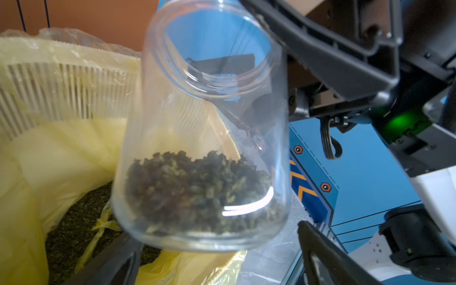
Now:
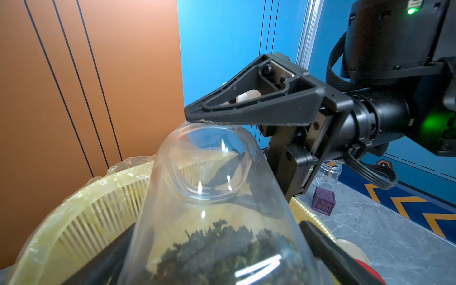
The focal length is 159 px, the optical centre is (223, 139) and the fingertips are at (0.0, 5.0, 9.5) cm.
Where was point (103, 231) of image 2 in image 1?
[23, 106]
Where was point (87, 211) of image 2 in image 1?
[1, 73]
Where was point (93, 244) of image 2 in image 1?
[6, 117]
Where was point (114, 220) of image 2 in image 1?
[40, 98]
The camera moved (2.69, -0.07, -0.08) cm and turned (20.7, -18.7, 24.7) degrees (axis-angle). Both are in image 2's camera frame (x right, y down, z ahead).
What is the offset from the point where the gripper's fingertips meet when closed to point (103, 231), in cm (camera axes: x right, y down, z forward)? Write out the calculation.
Match in image 1: (23, 106)
Lens distortion: small
Without the rotation = (23, 106) rotated by (-20.7, 18.7, -24.7) degrees = (125, 224)
Parallax in x = 125 - 103 = 22 px
Pixels from centre = 125 - 223 = -98 px
Depth = (focal length * move right - pixels from centre * move ahead) / parallax = (159 * 2.69 - (-98) * (-0.08)) / 22 = (427.71 - 7.84) / 22 = 419.87 / 22 = 19.1 cm
Right of the camera ~ -14.3 cm
Down from the camera ~ 10.3 cm
Offset = (right, down, depth) - fingertips = (-14.3, 10.3, 19.1) - (0.0, 5.0, 9.5) = (-14.3, 5.3, 9.6) cm
Between the fingers? no
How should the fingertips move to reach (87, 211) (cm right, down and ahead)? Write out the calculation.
Match in image 1: (1, 73)
Lens distortion: small
Without the rotation = (1, 73) rotated by (-20.7, 18.7, -24.7) degrees = (111, 203)
Parallax in x = 111 - 87 = 24 px
Pixels from centre = 111 - 223 = -112 px
Depth = (focal length * move right - pixels from centre * move ahead) / parallax = (159 * 2.69 - (-112) * (-0.08)) / 24 = (427.71 - 8.96) / 24 = 418.75 / 24 = 17.4 cm
Right of the camera ~ -14.8 cm
Down from the camera ~ 7.4 cm
Offset = (right, down, depth) - fingertips = (-14.8, 7.4, 17.4) - (0.0, 5.0, 9.5) = (-14.8, 2.4, 7.9) cm
Between the fingers? no
